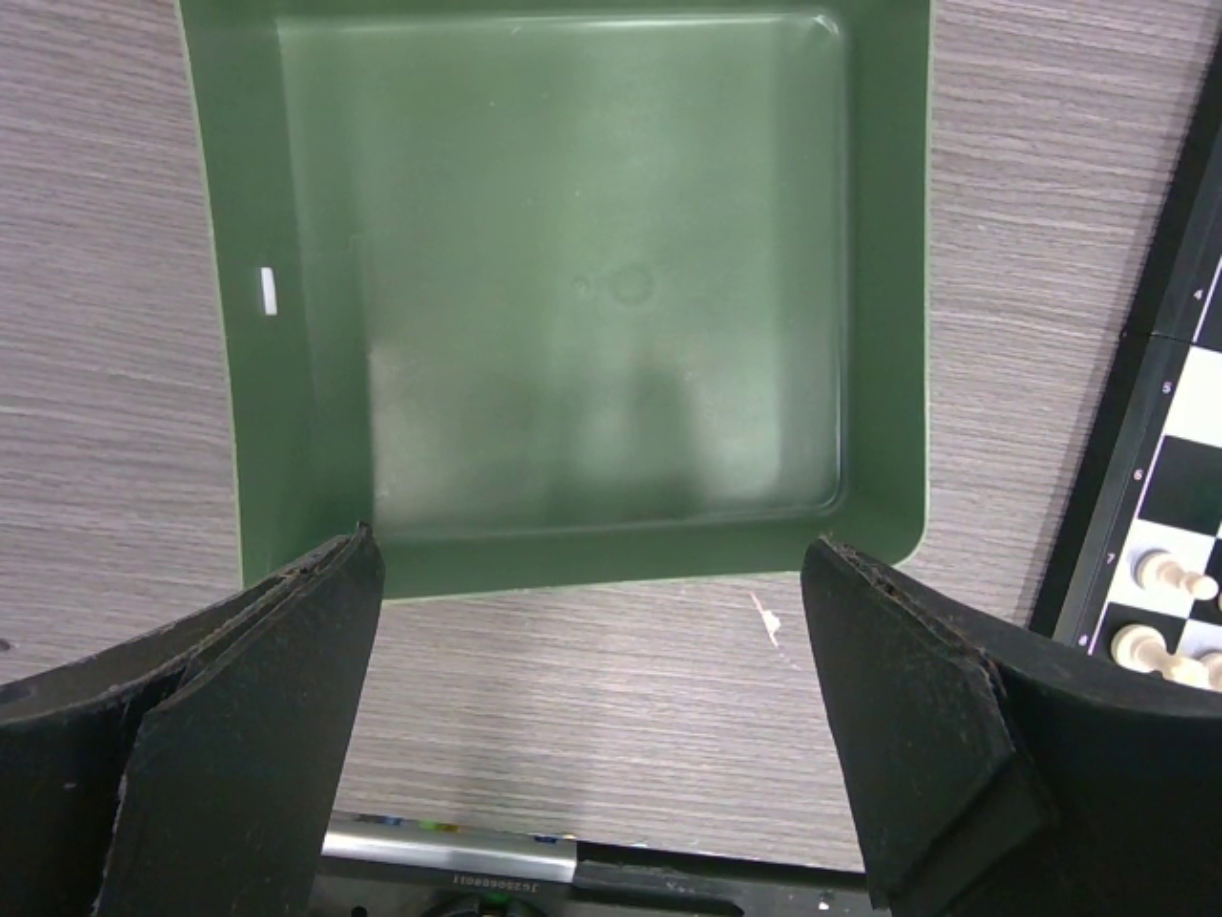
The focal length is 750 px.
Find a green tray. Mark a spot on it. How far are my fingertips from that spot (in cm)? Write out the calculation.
Where the fingertips would meet: at (595, 554), depth ≈ 14.9 cm
Green tray: at (569, 268), depth ≈ 25.9 cm
Forward = object depth - fingertip depth = 25.9 - 14.9 = 11.0 cm
Right of the fingertips ≈ -1.1 cm
Down from the fingertips ≈ -8.5 cm
Total distance = √(forward² + right² + down²) = √(11.0² + (-1.1)² + (-8.5)²) = 13.9 cm
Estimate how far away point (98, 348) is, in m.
0.256
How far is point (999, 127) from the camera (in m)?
0.260
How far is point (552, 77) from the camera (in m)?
0.250
